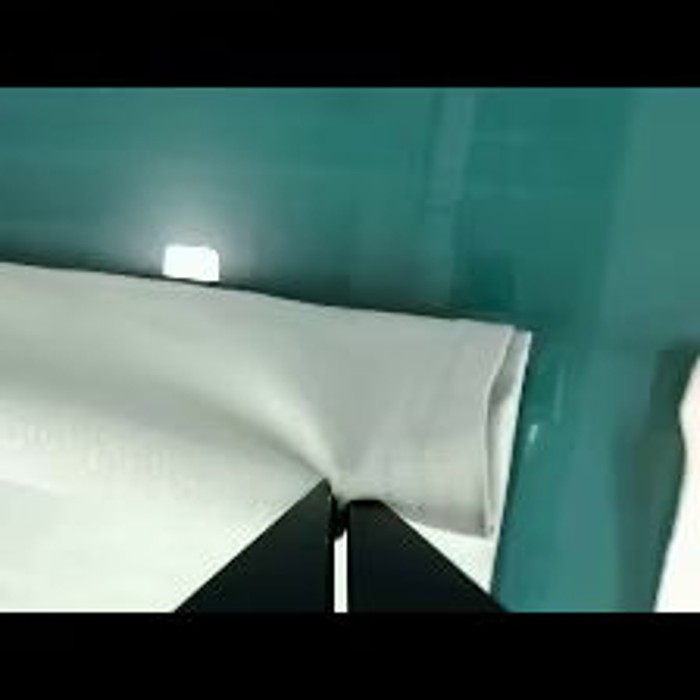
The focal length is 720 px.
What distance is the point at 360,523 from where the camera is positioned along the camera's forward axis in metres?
0.138

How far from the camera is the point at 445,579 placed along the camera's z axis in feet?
0.370

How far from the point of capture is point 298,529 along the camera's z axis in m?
0.135
